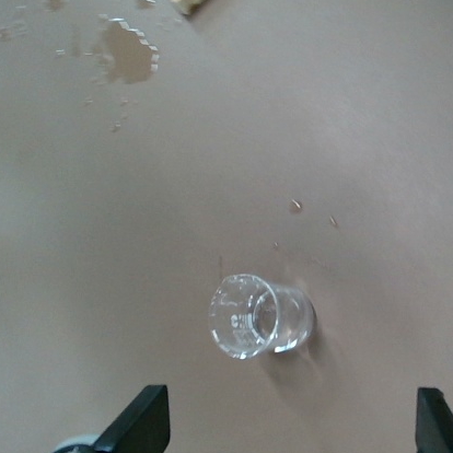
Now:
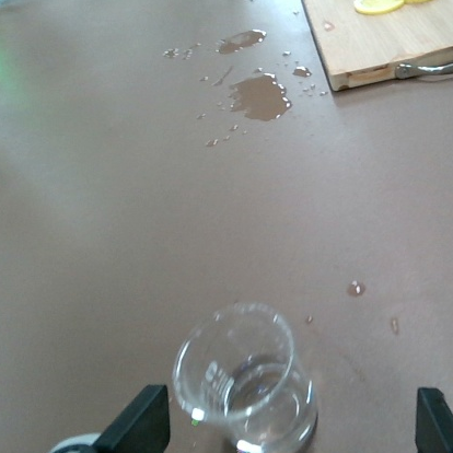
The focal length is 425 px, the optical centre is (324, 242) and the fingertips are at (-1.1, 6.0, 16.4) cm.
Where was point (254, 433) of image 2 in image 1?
[282, 336]
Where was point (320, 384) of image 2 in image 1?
[304, 286]
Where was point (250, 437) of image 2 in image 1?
[280, 340]
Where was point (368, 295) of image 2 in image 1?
[306, 208]
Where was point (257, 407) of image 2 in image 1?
[275, 326]
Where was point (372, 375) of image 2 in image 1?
[336, 265]
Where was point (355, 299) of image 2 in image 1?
[298, 214]
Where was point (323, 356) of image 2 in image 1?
[297, 266]
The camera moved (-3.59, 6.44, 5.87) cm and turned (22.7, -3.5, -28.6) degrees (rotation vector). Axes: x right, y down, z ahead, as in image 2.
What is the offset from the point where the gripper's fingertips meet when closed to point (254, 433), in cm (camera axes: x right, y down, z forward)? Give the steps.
Same point in image 1: (282, 336)
Lens distortion: small
Without the rotation = (282, 336) rotated by (-22.7, 3.5, 28.6) degrees = (210, 498)
Parallax in y = 498 - 433 = 65 px
Pixels from centre = 498 - 242 = 256 px
Depth = (focal length × move down - pixels from centre × move ahead) / parallax = (425 × 6.44 - 256 × 5.87) / 65 = (2737 - 1502.72) / 65 = 1234.28 / 65 = 19.0 cm
Right of the camera = (x - centre x) × depth / focal length = (254 - 324) × 19.0 / 425 = -3.1 cm
Down from the camera = (y - centre y) × depth / focal length = (433 - 242) × 19.0 / 425 = 8.5 cm
Offset = (right, down, depth) - fingertips = (-3.1, 8.5, 19.0) - (-1.1, 6.0, 16.4) = (-2.0, 2.5, 2.6) cm
Between the fingers? no
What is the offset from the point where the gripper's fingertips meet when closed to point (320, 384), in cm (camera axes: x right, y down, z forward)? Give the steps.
Same point in image 1: (304, 286)
Lens distortion: small
Without the rotation = (304, 286) rotated by (-22.7, 3.5, 28.6) degrees = (262, 454)
Parallax in y = 454 - 384 = 70 px
Pixels from centre = 454 - 242 = 212 px
Depth = (focal length × move down - pixels from centre × move ahead) / parallax = (425 × 6.44 - 212 × 5.87) / 70 = (2737 - 1244.44) / 70 = 1492.56 / 70 = 21.3 cm
Right of the camera = (x - centre x) × depth / focal length = (320 - 324) × 21.3 / 425 = -0.2 cm
Down from the camera = (y - centre y) × depth / focal length = (384 - 242) × 21.3 / 425 = 7.1 cm
Offset = (right, down, depth) - fingertips = (-0.2, 7.1, 21.3) - (-1.1, 6.0, 16.4) = (0.9, 1.1, 4.9) cm
Between the fingers? no
